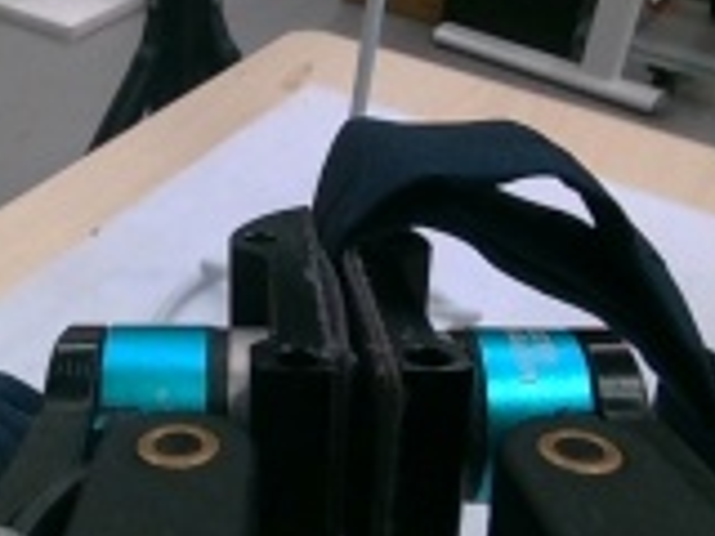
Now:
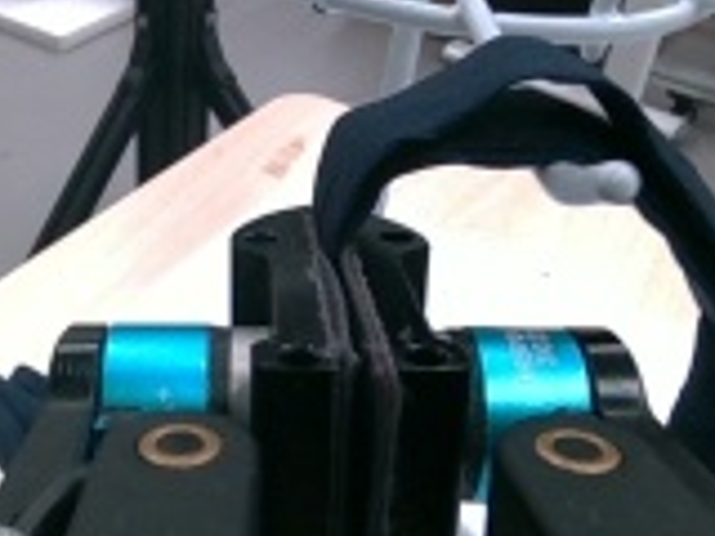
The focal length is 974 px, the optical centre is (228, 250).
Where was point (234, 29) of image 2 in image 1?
[236, 14]
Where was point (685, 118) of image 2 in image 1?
[664, 90]
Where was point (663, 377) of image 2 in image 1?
hidden
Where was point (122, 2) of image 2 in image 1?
out of view
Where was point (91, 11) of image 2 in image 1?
[99, 2]
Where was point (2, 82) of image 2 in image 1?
[16, 70]
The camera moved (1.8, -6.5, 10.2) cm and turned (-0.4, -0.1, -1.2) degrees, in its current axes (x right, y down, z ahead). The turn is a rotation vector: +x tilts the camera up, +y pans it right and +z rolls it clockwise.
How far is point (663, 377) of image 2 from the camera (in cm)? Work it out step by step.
Same point in image 1: hidden, so can't triangulate
Depth by eye ~ 37.1 cm
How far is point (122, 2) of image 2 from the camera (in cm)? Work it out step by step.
Same point in image 1: out of view, so can't triangulate
Depth by eye ~ 216.4 cm
